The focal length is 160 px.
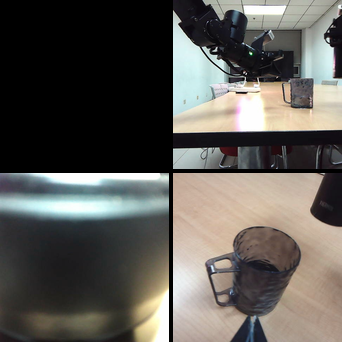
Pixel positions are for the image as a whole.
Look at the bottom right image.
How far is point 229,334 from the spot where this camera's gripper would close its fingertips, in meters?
0.119

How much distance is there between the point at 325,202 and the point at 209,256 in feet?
0.655

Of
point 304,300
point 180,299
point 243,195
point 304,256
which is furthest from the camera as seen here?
point 243,195

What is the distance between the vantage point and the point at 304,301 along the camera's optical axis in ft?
0.811

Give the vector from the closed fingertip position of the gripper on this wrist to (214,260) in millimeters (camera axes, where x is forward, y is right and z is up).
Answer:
(73, -41, 35)

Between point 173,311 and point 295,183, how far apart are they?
59.9cm

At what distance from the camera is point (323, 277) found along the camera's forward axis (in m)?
0.290

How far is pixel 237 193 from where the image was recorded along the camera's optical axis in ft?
1.531

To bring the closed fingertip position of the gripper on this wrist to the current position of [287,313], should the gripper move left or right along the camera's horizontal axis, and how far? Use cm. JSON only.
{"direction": "right", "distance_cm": 4.7}

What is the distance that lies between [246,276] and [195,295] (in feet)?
0.331

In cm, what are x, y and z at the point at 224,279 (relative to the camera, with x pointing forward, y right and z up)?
(25.1, -5.0, -3.4)

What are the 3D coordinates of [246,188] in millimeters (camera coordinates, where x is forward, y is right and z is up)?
(502, -33, 214)

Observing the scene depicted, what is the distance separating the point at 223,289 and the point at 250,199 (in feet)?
0.997

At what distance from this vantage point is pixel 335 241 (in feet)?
1.253

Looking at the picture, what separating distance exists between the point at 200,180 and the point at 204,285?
1.220 feet

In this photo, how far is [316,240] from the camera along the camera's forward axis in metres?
0.371

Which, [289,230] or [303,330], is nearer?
[303,330]

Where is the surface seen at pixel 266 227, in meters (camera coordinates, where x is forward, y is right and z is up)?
(0.199, 0.012, 0.037)

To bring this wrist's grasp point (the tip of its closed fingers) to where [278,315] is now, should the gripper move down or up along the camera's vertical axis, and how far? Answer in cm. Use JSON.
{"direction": "down", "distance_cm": 4.3}

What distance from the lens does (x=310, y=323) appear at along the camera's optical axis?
22.2cm

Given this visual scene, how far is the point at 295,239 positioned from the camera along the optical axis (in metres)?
0.360

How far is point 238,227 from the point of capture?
0.355m

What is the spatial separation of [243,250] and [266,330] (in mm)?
108

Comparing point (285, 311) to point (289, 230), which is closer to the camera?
point (285, 311)

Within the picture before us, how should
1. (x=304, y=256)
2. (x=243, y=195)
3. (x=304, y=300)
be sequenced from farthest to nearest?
1. (x=243, y=195)
2. (x=304, y=256)
3. (x=304, y=300)

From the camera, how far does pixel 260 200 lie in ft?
1.522
